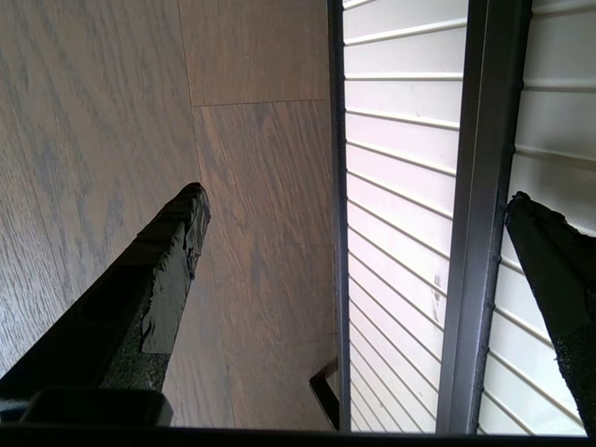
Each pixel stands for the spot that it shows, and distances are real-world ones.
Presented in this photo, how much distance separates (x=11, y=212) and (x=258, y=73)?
9.18 inches

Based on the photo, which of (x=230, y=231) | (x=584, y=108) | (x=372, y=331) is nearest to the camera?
(x=584, y=108)

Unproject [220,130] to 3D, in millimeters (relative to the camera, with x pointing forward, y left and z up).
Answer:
(366, 69, 83)

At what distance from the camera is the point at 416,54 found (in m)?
0.175

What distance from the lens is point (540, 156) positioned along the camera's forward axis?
120mm

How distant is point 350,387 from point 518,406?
0.233 m

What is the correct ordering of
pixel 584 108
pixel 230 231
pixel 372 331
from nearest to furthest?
pixel 584 108 < pixel 372 331 < pixel 230 231

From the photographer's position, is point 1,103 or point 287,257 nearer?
point 1,103

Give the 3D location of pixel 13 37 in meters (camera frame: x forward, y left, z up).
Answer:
(0.300, 0.205, 0.134)

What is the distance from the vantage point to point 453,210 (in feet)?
0.507

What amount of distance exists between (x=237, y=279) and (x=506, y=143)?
331mm

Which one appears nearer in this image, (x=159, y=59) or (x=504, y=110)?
(x=504, y=110)

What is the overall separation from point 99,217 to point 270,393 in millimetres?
281

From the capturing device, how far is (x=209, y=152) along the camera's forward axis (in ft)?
1.211

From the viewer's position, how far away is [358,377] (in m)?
0.337

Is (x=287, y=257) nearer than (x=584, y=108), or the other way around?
(x=584, y=108)

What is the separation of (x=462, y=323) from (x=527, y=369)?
0.031 meters

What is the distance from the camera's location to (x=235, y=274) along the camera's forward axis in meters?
0.417

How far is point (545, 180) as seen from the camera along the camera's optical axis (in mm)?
119

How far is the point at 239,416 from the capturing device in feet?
1.570

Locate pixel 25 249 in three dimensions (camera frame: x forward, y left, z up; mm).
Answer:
(347, 227, -22)

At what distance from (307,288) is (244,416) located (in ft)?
0.585

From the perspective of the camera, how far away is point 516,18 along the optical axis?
0.113 metres
